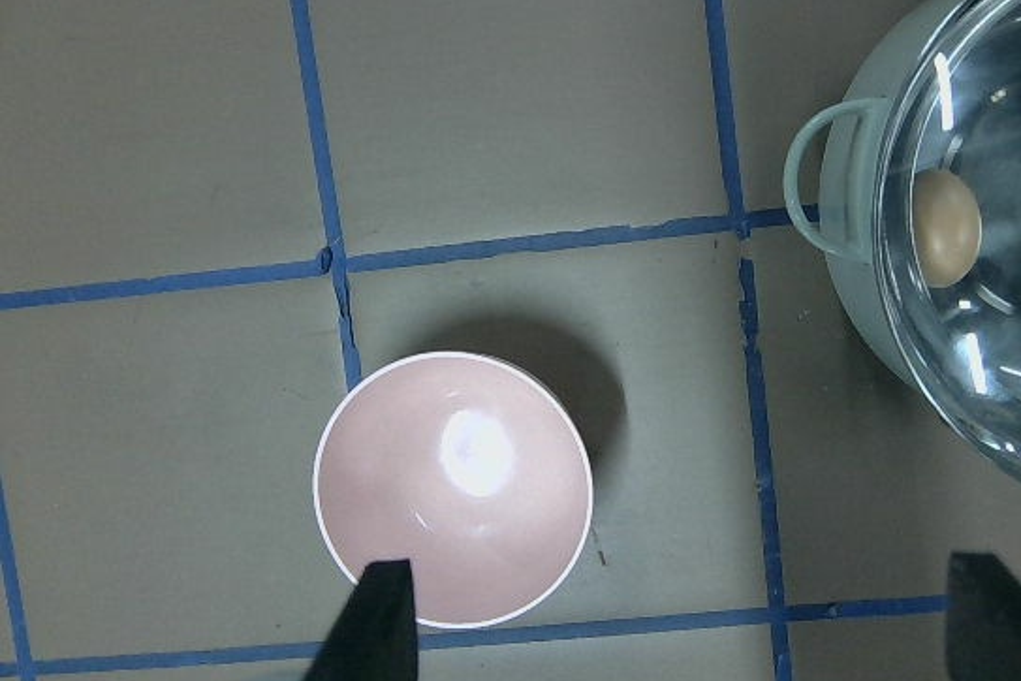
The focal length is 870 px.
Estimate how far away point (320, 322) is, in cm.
52.8
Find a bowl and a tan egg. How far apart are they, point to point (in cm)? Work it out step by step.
Bowl: pixel (448, 465), depth ≈ 52.2 cm
Tan egg: pixel (946, 215), depth ≈ 42.2 cm
Offset across the image ≈ 29.6 cm
Depth offset = 52.2 - 42.2 = 10.0 cm
Total distance = sqrt(offset across the image^2 + depth offset^2) = sqrt(29.6^2 + 10.0^2) = 31.2 cm
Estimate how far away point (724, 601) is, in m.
0.528
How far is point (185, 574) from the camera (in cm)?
54.8
